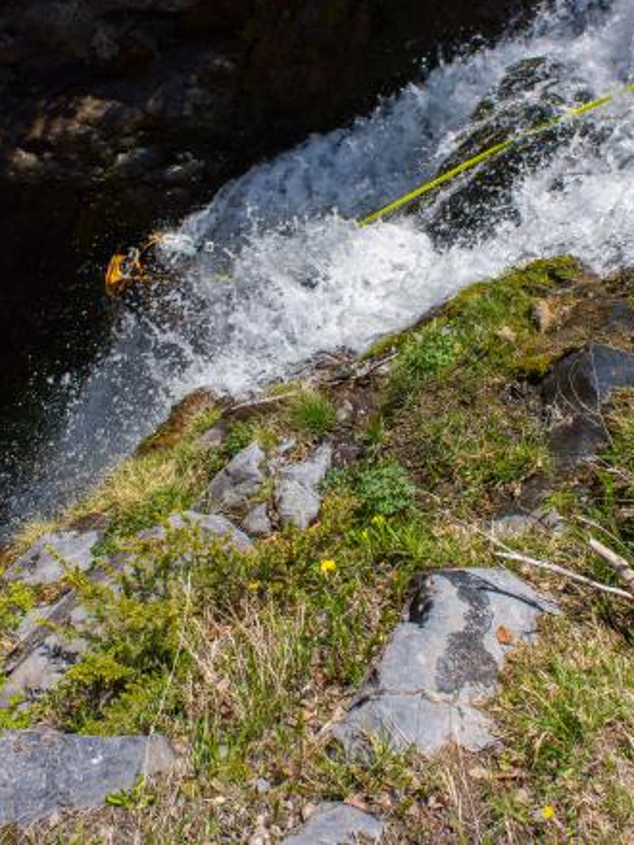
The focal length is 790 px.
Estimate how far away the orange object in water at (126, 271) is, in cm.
626.6
